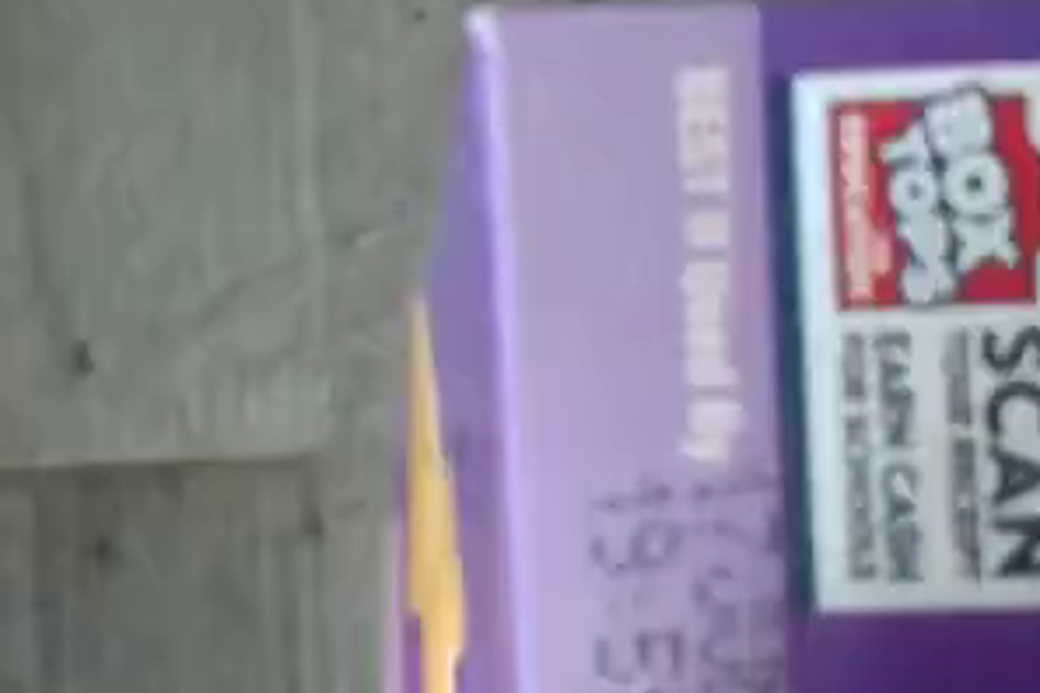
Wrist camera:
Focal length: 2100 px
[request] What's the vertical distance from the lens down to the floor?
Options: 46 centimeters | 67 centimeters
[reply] 46 centimeters
